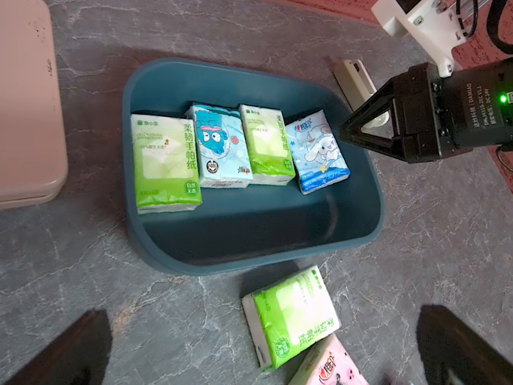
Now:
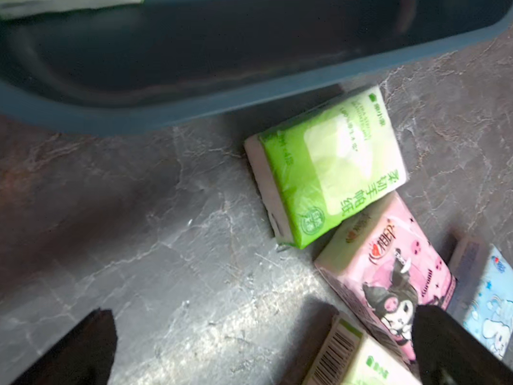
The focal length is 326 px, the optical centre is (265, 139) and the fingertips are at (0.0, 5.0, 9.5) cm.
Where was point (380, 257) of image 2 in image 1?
[327, 379]
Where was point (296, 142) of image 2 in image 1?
[272, 297]
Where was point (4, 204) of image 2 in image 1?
[116, 331]
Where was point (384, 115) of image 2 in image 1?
[321, 282]
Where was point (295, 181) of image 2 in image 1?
[271, 321]
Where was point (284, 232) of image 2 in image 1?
[266, 359]
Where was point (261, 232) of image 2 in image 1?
[251, 363]
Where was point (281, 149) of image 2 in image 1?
[264, 301]
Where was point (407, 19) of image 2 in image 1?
[332, 227]
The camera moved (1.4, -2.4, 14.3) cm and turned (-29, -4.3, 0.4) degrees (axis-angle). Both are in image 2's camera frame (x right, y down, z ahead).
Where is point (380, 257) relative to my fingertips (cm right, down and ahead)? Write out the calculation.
Same point in image 1: (327, 379)
Lens distortion: small, but non-square pixels can throw off triangulation
Depth by eye ≈ 16.4 cm
Right of the camera ≈ 5.8 cm
Down from the camera ≈ 5.6 cm
Offset = (right, down, depth) − fingertips = (5.8, 5.6, 16.4) − (0.0, 5.0, 9.5) = (5.8, 0.6, 6.9) cm
Would the fingertips close on that exact spot? no
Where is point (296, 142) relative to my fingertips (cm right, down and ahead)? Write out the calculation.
Same point in image 1: (272, 297)
Lens distortion: small, but non-square pixels can throw off triangulation
Depth by eye ≈ 14.4 cm
Right of the camera = (x − centre x) × depth / focal length = (296 − 265) × 14.4 / 326 = 1.4 cm
Down from the camera = (y − centre y) × depth / focal length = (142 − 139) × 14.4 / 326 = 0.1 cm
Offset = (right, down, depth) − fingertips = (1.4, 0.1, 14.4) − (0.0, 5.0, 9.5) = (1.4, -4.9, 4.9) cm
Would the fingertips close on that exact spot? no
